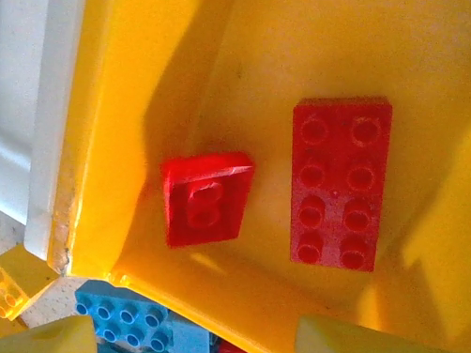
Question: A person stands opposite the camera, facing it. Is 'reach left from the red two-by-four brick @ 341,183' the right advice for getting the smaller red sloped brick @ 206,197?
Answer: No

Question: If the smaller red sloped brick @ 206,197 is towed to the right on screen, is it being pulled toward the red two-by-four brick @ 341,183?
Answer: Yes

